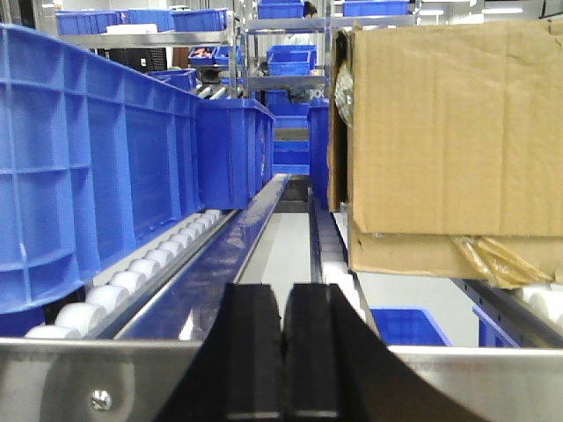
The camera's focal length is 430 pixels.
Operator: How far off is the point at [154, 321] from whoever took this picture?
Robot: 291 mm
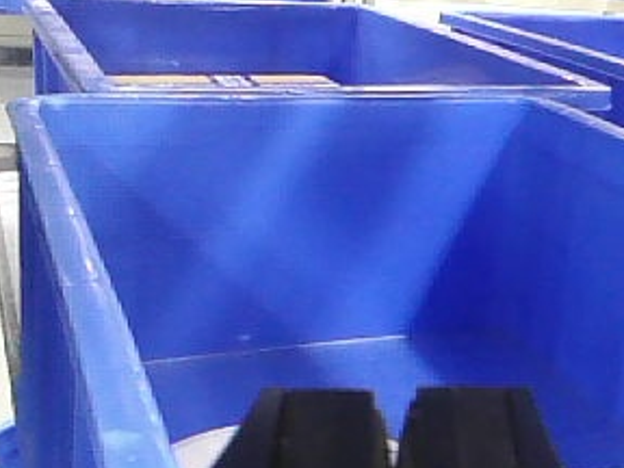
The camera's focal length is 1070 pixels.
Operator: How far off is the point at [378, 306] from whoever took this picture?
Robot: 670 mm
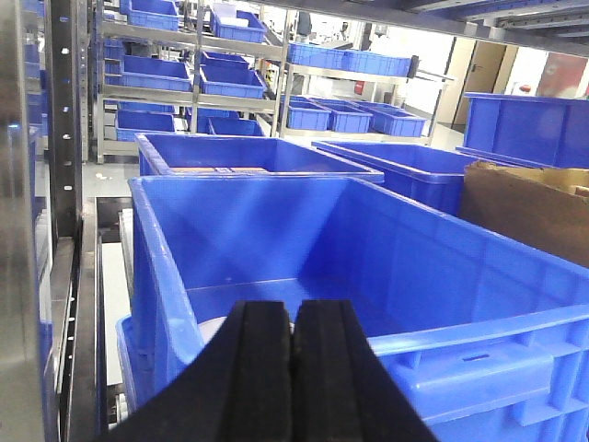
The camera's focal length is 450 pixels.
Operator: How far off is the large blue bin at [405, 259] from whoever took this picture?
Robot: 547 mm
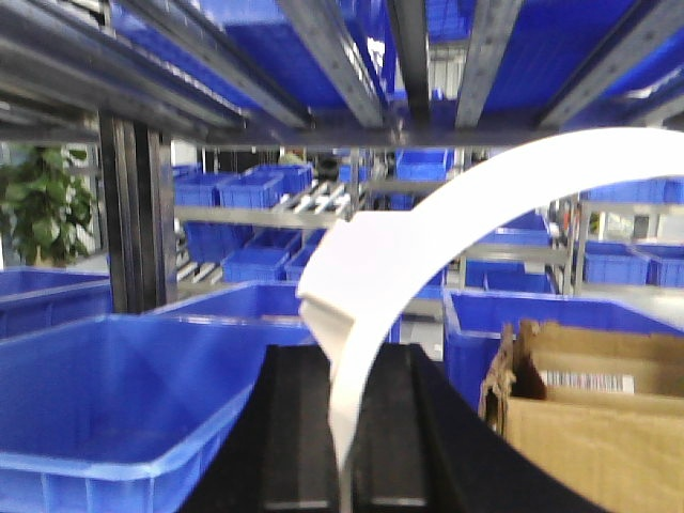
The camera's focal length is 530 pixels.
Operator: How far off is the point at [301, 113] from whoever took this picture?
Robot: 963 mm
